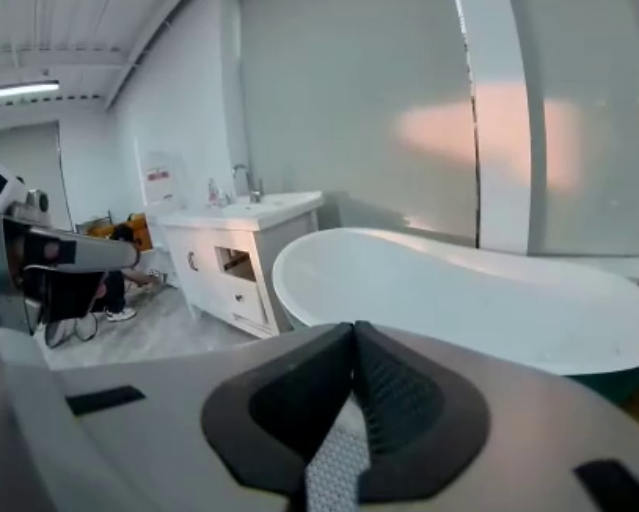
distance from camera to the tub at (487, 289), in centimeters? 81.9
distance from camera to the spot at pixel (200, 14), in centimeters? 131.4
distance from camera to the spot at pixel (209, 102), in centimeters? 154.3
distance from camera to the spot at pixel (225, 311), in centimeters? 136.8
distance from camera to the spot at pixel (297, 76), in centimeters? 122.5
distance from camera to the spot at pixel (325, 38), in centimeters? 102.9
